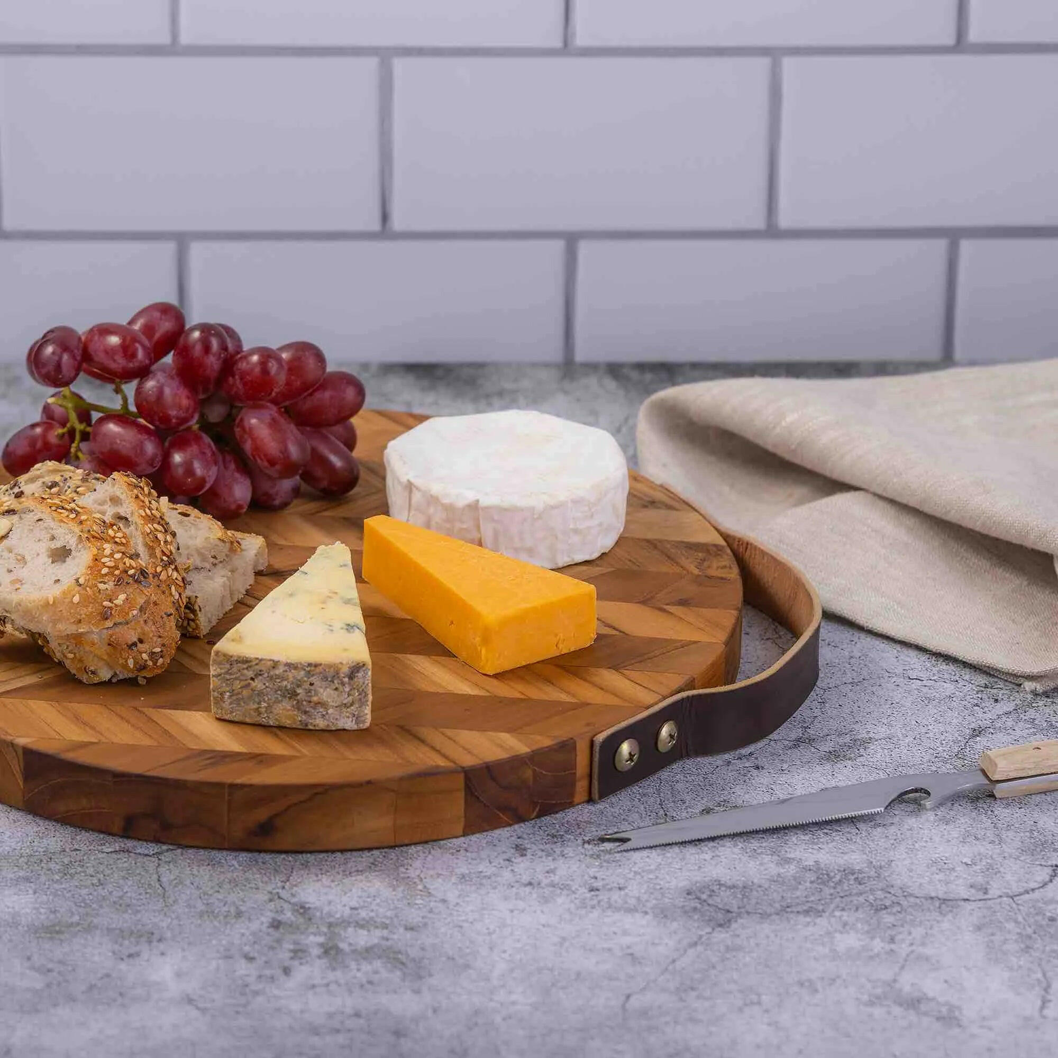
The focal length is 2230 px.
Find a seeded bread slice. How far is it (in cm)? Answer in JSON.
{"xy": [212, 566], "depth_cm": 79.7}
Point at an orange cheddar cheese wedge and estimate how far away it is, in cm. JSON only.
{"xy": [478, 596], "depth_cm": 75.0}
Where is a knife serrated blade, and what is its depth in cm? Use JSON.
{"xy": [809, 809], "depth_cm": 68.9}
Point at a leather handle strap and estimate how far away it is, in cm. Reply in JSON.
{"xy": [733, 699], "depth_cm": 73.0}
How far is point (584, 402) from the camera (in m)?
1.103
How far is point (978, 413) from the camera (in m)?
0.981
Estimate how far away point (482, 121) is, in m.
1.117
